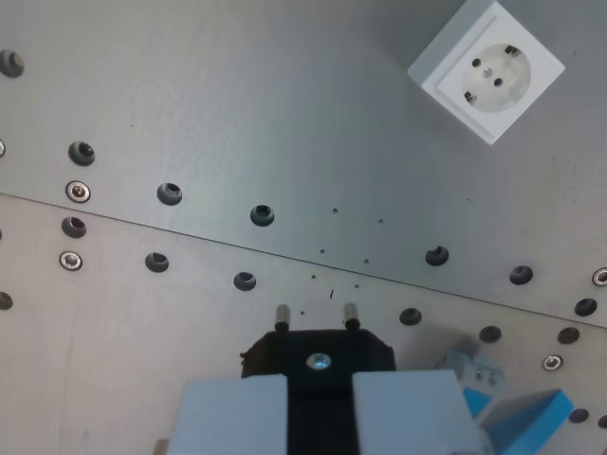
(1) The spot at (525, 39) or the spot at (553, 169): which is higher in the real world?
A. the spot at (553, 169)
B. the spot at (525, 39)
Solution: B.
